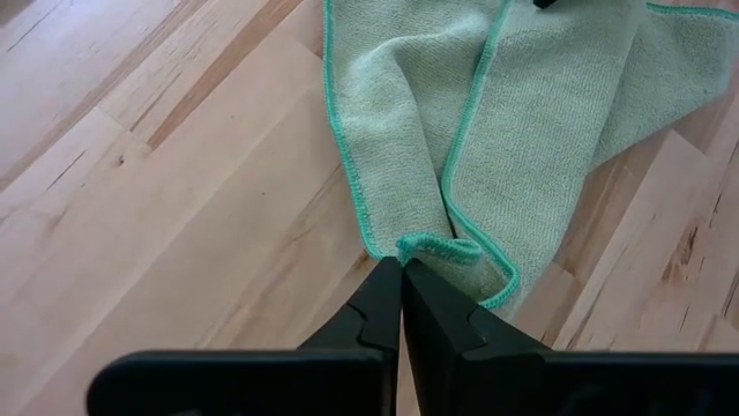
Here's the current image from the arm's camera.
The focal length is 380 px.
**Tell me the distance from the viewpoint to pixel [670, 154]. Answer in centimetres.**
About 26.9 centimetres.

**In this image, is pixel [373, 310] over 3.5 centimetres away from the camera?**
Yes.

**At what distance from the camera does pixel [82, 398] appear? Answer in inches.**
About 7.4 inches.

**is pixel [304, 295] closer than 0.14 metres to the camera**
No.

